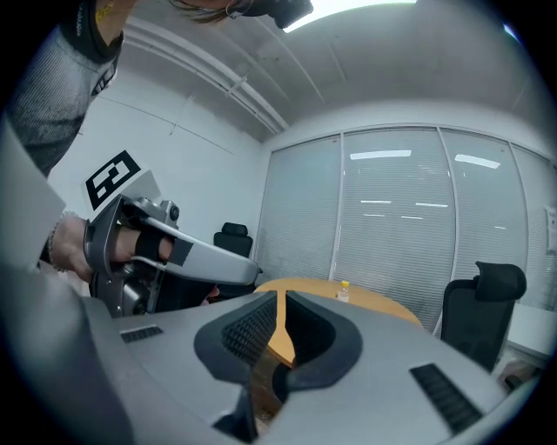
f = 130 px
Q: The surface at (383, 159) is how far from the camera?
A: 1.06 metres
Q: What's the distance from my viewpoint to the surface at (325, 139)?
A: 1.48 metres
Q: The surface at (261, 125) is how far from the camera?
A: 2.14 metres
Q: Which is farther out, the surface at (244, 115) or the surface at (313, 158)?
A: the surface at (244, 115)
